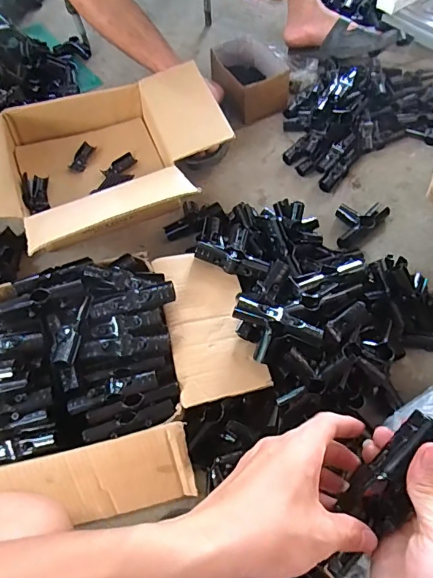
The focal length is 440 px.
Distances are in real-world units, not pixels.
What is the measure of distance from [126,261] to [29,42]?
904 mm

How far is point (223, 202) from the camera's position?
99.5 centimetres

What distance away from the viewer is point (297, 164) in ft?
3.438

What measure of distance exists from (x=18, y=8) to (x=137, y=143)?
30.90 inches

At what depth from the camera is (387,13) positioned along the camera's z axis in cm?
110.2

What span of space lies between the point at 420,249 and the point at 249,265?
40.1 centimetres

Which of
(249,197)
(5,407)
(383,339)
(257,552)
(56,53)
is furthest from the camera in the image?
(56,53)

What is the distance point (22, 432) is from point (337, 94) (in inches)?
39.26

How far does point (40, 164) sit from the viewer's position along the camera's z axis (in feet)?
3.124

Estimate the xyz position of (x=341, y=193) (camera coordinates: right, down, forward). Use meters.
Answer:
(0.285, -0.217, 1.009)

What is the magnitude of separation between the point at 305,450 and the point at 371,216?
2.414ft

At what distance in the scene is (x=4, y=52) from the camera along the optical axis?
3.905 feet

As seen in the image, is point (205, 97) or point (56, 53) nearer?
point (205, 97)

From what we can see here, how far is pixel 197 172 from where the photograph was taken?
1.005 meters

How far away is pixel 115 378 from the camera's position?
2.094 ft

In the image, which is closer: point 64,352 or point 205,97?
point 64,352

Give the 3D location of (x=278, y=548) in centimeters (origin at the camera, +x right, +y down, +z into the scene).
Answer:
(3.4, 14.4, 24.6)

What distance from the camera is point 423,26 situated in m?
1.117

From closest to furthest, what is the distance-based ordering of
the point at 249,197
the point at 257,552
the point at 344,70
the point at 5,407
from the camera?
the point at 257,552
the point at 5,407
the point at 249,197
the point at 344,70

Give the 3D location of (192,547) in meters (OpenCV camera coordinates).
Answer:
(-0.013, 0.137, 0.235)

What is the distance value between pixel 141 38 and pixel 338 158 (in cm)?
51.3

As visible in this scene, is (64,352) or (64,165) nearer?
(64,352)

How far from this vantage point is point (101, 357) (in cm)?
64.9
